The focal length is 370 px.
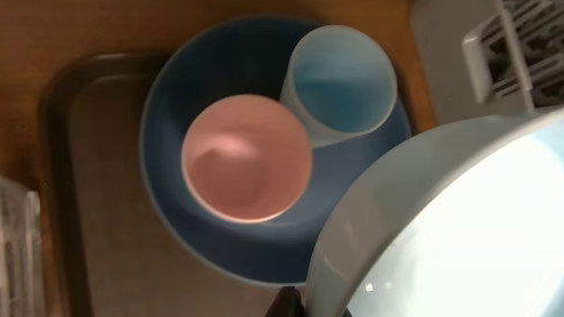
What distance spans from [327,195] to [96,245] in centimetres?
18.0

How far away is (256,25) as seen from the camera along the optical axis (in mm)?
288

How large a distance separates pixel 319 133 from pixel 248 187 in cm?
5.8

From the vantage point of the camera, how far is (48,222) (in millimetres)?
267

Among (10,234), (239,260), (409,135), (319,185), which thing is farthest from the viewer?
(319,185)

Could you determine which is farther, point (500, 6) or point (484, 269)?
point (500, 6)

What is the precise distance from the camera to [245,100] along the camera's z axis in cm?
22.7

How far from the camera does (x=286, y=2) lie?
34.9 centimetres

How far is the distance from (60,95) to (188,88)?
0.10 m

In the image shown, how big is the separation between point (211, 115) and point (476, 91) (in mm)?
227

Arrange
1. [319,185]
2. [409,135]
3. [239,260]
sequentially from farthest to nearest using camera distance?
1. [319,185]
2. [409,135]
3. [239,260]

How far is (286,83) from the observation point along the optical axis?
24.3 centimetres

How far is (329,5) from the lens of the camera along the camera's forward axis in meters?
0.36

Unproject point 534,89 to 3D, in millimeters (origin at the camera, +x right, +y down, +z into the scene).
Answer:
(266, -73, 372)

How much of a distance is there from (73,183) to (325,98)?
20.3 centimetres

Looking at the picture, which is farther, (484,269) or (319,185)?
(319,185)

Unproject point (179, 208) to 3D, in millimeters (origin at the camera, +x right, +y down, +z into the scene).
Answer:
(-71, 35, 263)

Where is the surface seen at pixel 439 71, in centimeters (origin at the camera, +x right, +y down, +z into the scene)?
(15.1, -8.3, 34.7)

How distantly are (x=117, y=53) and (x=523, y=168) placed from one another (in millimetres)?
296

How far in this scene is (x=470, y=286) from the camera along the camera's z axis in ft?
0.38

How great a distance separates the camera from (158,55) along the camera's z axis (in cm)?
30.7

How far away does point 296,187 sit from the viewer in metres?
0.23

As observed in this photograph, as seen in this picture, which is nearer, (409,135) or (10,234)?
(10,234)
